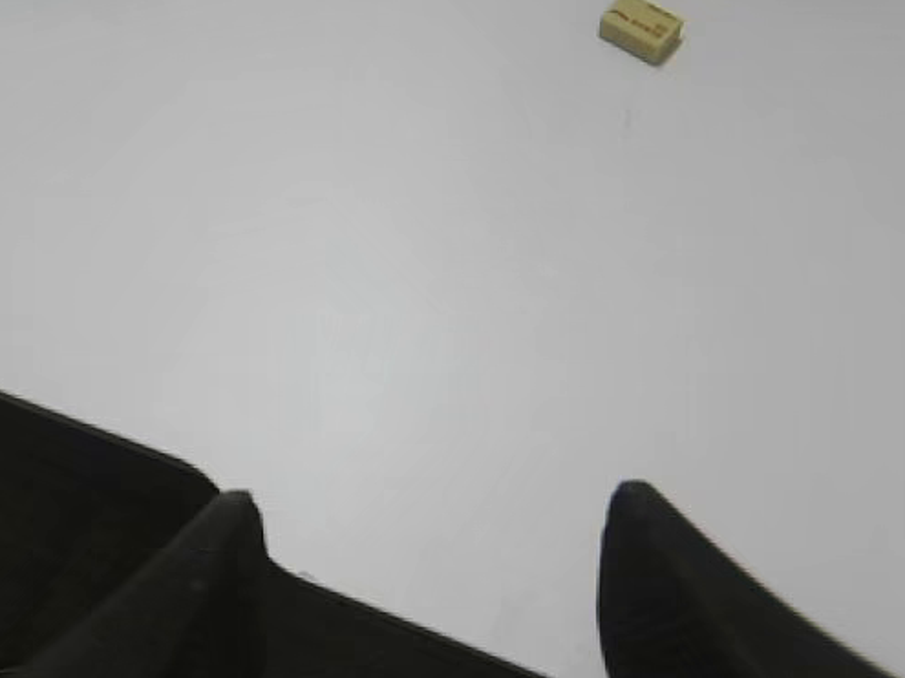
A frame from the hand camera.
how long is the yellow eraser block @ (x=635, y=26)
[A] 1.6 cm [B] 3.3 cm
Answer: B
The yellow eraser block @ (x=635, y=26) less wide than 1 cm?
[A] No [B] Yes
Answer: A
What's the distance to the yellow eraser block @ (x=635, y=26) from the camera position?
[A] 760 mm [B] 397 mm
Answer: B
